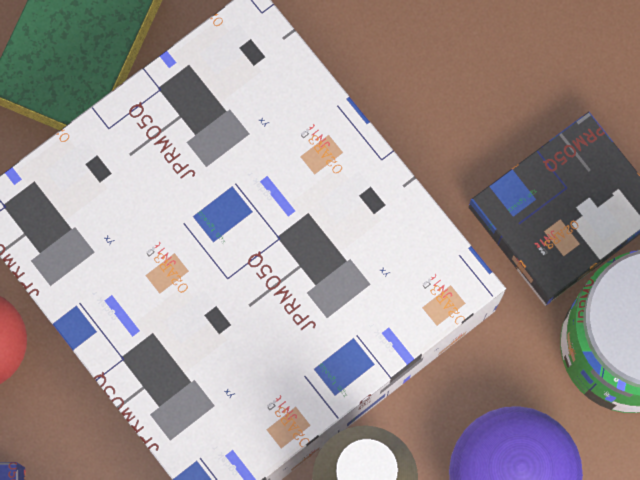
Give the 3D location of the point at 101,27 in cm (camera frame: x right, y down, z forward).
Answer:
(-12.8, -12.5, 124.6)

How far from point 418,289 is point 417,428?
10.5 centimetres

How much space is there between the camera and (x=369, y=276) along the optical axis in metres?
1.168

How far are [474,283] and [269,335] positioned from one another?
0.116 m

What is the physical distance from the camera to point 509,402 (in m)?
1.235

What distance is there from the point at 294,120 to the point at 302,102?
0.037 ft

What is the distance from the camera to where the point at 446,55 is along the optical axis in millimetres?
1275

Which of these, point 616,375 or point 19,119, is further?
point 19,119

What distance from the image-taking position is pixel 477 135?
1266 millimetres

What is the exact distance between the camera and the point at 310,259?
1170mm

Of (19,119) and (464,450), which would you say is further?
(19,119)

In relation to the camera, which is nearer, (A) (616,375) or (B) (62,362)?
(A) (616,375)

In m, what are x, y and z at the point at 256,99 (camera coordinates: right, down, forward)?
(-0.035, -0.078, 1.187)

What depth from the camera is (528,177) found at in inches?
48.59

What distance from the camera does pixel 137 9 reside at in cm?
124.8

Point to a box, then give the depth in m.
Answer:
(563,208), 1.231 m

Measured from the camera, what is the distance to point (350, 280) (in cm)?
116.7

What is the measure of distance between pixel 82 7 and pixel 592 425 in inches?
15.16
